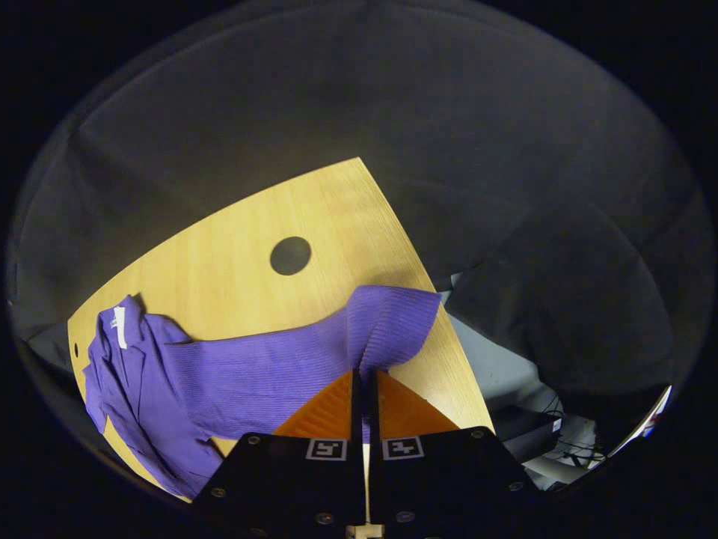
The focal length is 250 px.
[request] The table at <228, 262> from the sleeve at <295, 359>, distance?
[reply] 7.2 inches
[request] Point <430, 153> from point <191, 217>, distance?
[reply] 15.3 inches
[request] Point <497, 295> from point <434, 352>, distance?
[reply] 22.9 inches
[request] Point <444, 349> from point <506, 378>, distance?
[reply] 28.6 inches
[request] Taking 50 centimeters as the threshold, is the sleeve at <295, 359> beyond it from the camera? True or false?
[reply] false
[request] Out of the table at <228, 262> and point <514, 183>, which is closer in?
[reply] the table at <228, 262>
